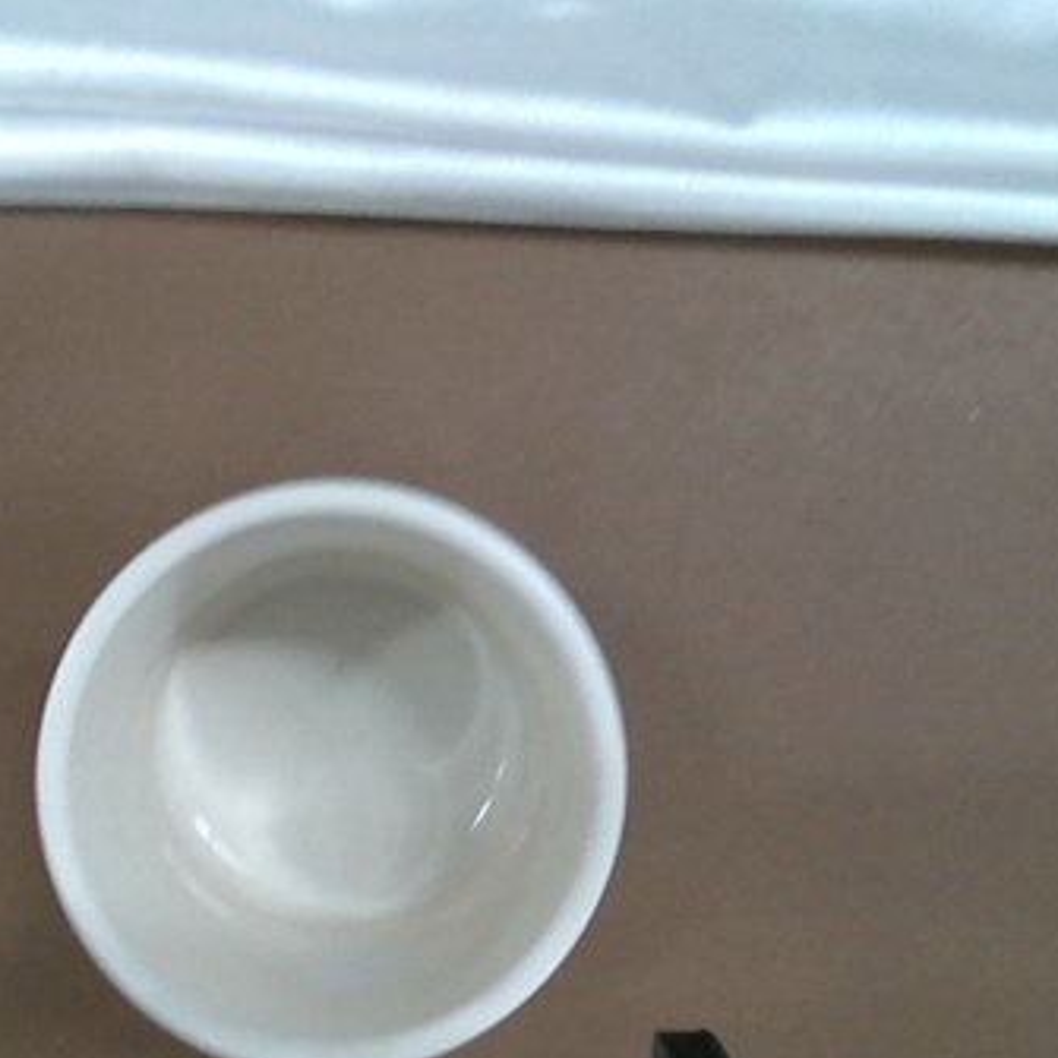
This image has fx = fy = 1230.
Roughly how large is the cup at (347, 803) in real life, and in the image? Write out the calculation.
Real size ≈ 10.2 cm
Opposite edges: (167, 533), (495, 1024)
Size in the image = √((495 − 167)² + (1024 − 533)²) = 590 px
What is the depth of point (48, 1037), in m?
0.271
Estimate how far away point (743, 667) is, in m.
0.280
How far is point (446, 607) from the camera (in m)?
0.255
